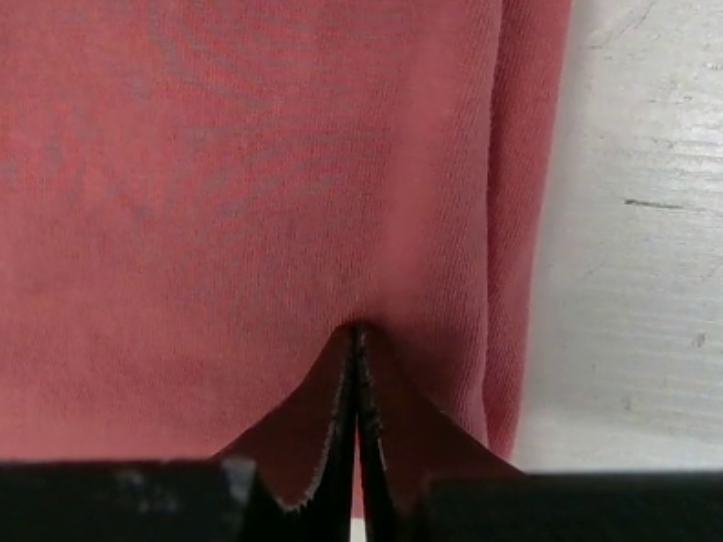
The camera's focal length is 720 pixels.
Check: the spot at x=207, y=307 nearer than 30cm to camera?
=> yes
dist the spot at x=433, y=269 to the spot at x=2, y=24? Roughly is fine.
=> 9cm
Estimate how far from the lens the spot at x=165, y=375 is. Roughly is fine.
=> 16cm
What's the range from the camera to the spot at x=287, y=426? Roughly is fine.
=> 9cm
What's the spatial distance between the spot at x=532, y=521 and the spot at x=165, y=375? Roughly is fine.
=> 14cm
